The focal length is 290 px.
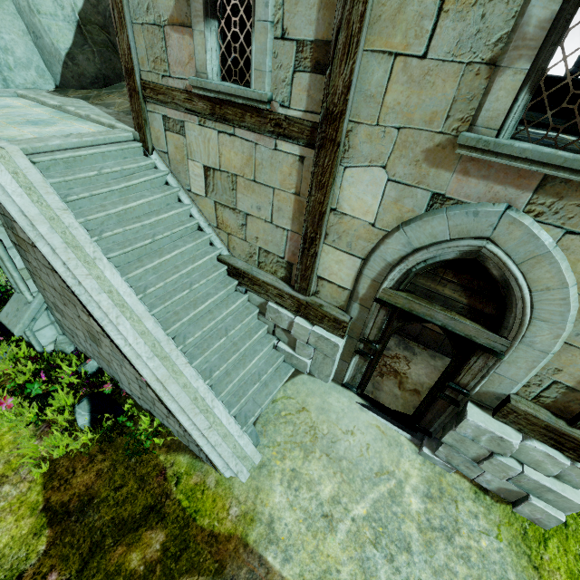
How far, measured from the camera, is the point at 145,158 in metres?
5.77

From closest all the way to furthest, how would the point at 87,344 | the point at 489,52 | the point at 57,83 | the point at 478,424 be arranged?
the point at 489,52, the point at 478,424, the point at 87,344, the point at 57,83

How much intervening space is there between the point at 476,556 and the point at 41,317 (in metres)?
8.33

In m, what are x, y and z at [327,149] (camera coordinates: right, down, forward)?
(0.49, -1.84, 3.79)

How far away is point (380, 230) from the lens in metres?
4.04

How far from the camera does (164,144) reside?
18.2 ft

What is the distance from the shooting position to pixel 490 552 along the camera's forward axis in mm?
4258

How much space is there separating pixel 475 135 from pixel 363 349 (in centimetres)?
350

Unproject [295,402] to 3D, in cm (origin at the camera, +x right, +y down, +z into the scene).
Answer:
(12, 220, 566)

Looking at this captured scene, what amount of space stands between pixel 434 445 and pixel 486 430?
128 cm

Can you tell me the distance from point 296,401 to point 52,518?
3.93 meters

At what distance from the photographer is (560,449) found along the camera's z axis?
3.92 m

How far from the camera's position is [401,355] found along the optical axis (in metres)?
6.62

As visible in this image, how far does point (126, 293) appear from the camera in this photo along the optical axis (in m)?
4.47

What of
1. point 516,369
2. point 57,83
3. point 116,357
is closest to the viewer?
point 516,369

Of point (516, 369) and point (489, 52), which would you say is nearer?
point (489, 52)

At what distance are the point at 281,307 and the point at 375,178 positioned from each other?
9.47 feet

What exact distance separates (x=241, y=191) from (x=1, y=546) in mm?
5953

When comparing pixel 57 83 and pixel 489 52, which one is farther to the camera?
pixel 57 83

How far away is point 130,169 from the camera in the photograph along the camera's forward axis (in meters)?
5.47

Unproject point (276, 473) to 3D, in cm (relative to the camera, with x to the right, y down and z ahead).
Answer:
(-22, 301, 475)

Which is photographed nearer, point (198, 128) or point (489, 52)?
point (489, 52)

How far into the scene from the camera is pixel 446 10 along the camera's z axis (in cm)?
268
